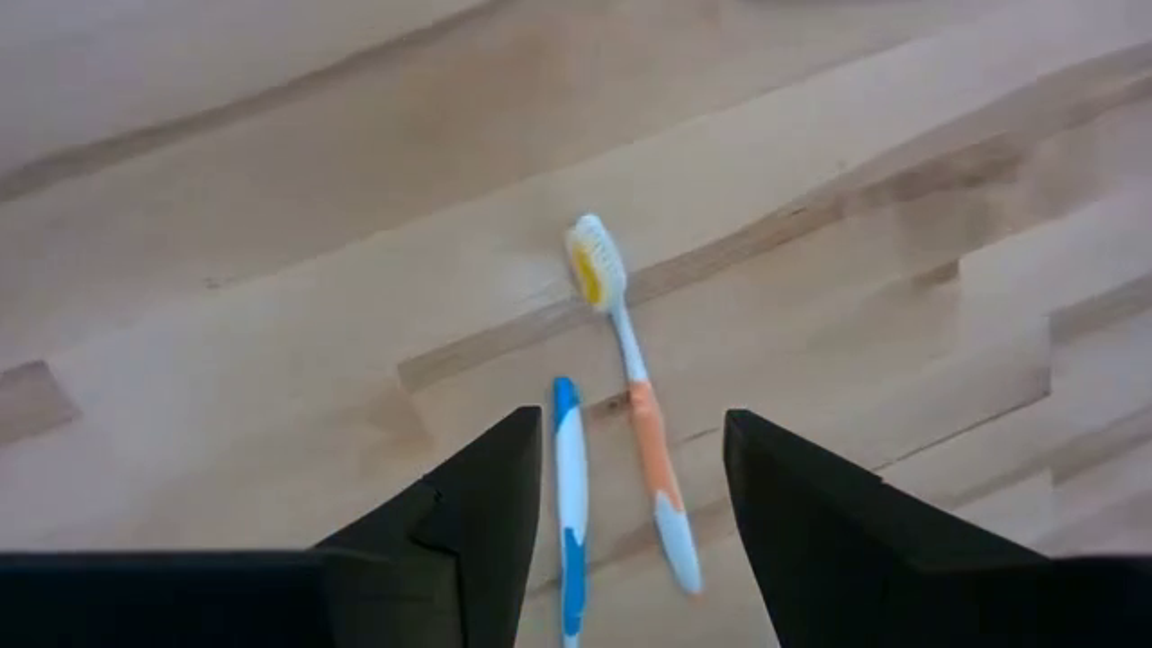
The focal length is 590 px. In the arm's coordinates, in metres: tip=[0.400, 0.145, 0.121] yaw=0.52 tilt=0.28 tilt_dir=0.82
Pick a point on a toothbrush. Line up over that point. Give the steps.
Toothbrush: at (594, 254)
Going straight down, the gripper lands at: (532, 308)
Gap right in the image ≈ 0.021 m
Gap up in the image ≈ 0.019 m
Image right, in the arm's axes = (cos(yaw), sin(yaw)) = (cos(0.52), sin(0.52)) = (0.868, 0.497)
Image up, in the arm's axes = (-sin(yaw), cos(yaw)) = (-0.497, 0.868)
Move = gap right * image right + gap up * image up = 0.021 * (0.868, 0.497) + 0.019 * (-0.497, 0.868) = (0.009, 0.027) m
Goal = tip + move = (0.400, 0.145) + (0.009, 0.027) = (0.409, 0.172) m
Distance to move = sqrt(0.009^2 + 0.027^2) = 0.028 m
Already lined up (within 0.02 m)? 0.028 >= 0.02, so no
